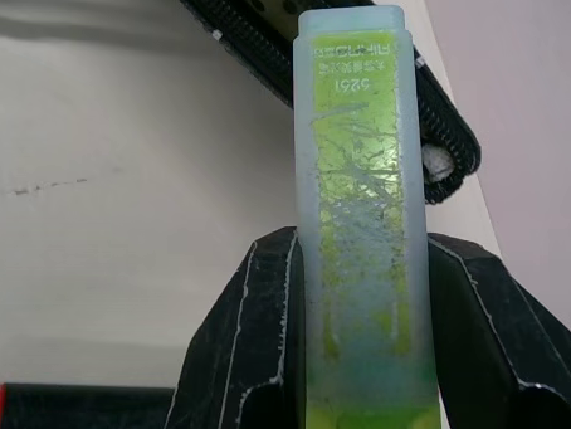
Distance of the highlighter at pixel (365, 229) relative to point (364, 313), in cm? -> It's about 1.5 cm.
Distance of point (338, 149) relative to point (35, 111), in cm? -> It's about 10.7 cm.
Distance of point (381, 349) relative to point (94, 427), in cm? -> It's about 8.3 cm.
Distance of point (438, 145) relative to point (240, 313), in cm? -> It's about 7.0 cm.
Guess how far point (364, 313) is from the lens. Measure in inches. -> Close to 3.3 in.
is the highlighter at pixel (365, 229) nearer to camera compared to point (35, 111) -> yes
